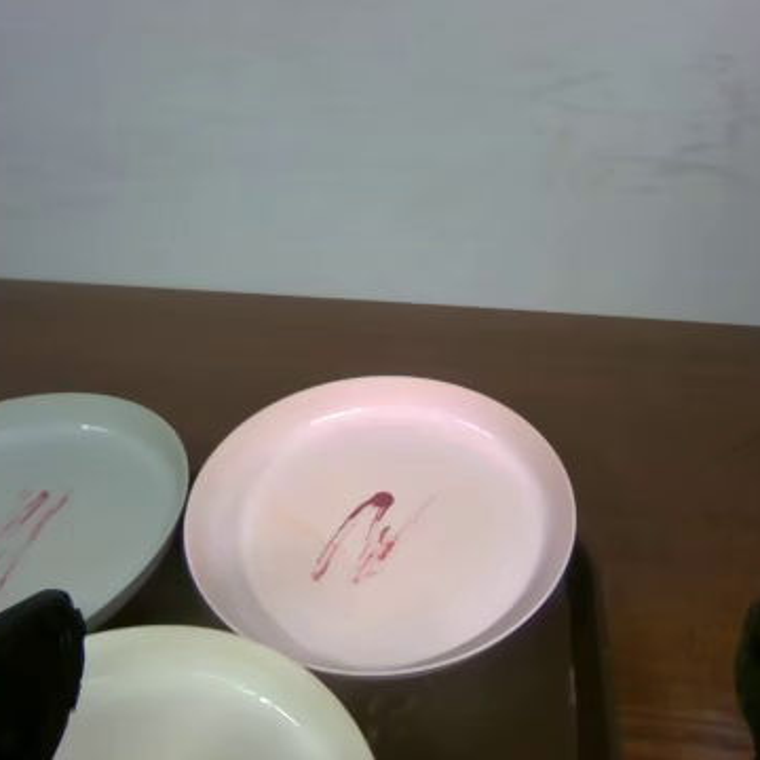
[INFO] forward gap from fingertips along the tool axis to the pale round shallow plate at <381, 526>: 212 mm.
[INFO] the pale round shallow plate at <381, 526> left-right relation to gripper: Left.
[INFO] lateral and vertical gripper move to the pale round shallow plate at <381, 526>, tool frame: Left 14 mm; down 141 mm.
